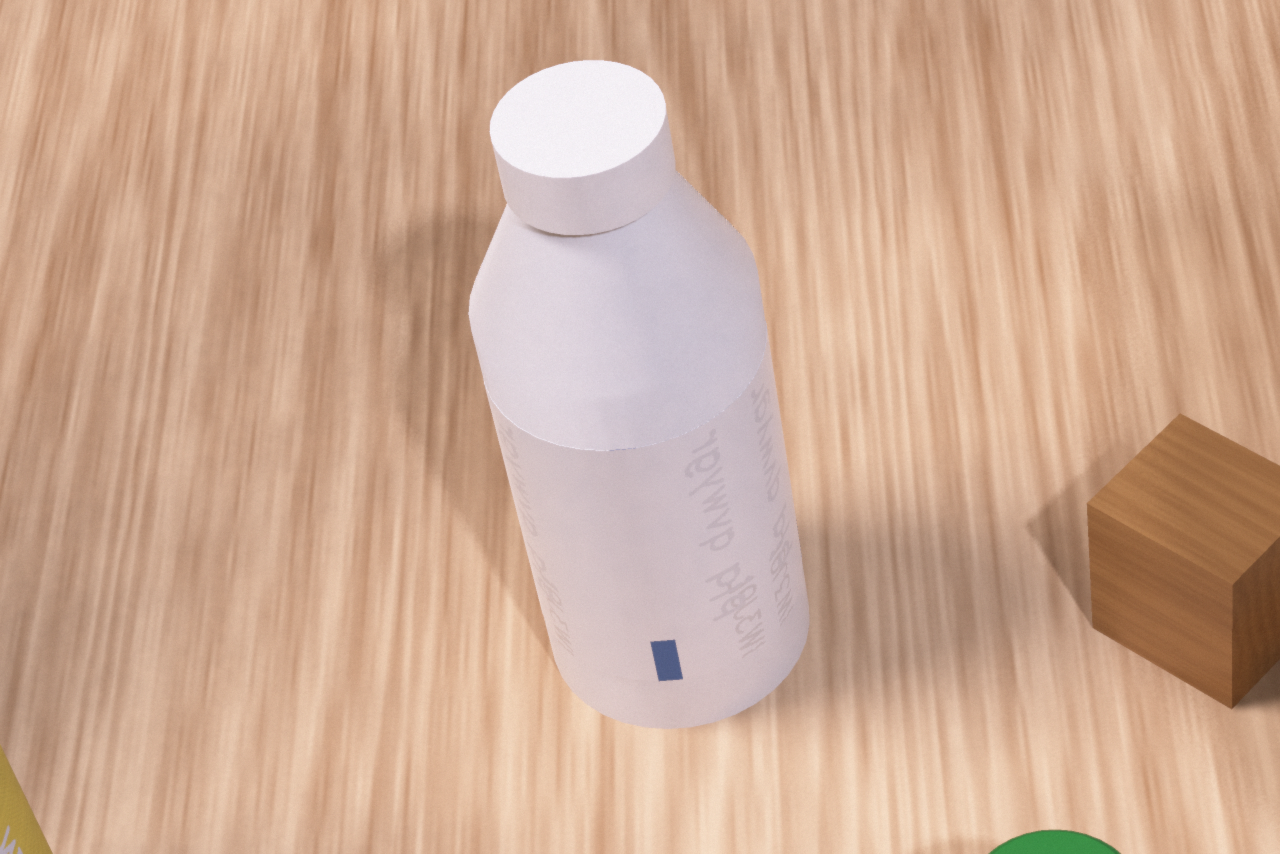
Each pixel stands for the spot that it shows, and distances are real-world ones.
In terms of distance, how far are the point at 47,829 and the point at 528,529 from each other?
116 millimetres

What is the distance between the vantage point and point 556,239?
19.86 inches

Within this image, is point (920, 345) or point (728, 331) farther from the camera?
point (920, 345)

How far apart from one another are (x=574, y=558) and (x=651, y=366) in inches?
2.08

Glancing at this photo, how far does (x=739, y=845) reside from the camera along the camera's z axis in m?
0.558

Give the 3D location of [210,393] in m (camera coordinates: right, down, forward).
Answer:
(-0.096, -0.007, 0.663)

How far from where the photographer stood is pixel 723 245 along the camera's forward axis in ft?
1.706

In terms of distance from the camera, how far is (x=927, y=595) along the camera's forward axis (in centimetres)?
59.4

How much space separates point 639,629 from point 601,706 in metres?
0.030

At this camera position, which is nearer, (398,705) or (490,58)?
(398,705)

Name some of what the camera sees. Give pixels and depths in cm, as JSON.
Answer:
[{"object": "block", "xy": [1191, 559], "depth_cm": 54.3}]

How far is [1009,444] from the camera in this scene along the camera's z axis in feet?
2.030

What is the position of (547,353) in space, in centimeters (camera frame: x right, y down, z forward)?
(-1.6, -1.3, 51.3)

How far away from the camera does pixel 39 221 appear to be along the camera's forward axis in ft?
2.335

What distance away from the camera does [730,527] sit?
54.5 centimetres

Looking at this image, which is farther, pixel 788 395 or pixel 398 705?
pixel 788 395

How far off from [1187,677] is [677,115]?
207 millimetres

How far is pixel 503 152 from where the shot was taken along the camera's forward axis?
498mm
